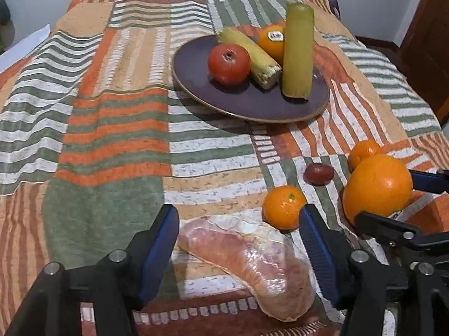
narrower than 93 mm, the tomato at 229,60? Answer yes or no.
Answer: yes
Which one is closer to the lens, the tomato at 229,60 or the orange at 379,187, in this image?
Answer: orange
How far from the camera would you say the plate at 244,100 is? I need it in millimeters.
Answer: 258
